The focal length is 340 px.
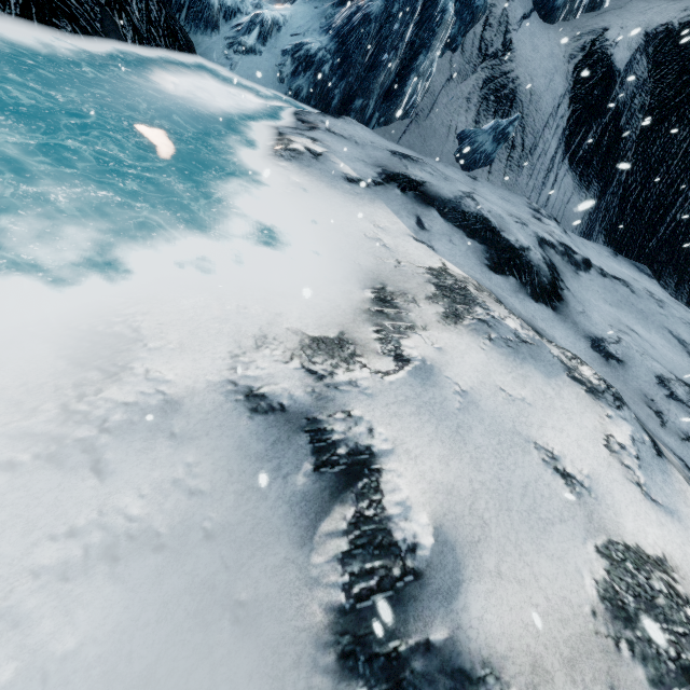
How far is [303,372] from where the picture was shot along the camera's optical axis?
290 centimetres

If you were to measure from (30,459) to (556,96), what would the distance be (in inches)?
716

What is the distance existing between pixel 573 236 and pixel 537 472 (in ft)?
40.8

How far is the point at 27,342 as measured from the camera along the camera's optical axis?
2348mm

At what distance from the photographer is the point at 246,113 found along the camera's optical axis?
8086 mm

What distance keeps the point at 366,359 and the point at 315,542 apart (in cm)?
165

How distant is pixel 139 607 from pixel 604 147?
732 inches

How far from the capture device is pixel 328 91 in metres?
10.6

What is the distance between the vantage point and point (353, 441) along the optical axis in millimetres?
2566

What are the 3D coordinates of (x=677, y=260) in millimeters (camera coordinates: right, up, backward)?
(13806, 3513, -14320)

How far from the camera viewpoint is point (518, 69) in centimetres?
1312

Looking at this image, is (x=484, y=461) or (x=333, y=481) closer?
(x=333, y=481)

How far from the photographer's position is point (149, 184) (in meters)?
4.48

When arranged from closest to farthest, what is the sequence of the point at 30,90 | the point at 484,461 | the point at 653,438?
the point at 484,461, the point at 653,438, the point at 30,90

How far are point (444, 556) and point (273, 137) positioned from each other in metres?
7.68

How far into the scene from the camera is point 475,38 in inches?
526

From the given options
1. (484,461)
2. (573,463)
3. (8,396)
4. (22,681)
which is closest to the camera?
(22,681)

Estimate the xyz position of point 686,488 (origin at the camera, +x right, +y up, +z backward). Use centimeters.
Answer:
(356, -150, -360)

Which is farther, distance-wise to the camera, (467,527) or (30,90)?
(30,90)

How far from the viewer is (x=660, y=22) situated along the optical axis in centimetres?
1405

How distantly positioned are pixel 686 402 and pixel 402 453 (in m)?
6.20

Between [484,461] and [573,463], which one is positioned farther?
[573,463]

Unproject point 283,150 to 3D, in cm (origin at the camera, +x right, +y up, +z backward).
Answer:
(-118, 369, -655)
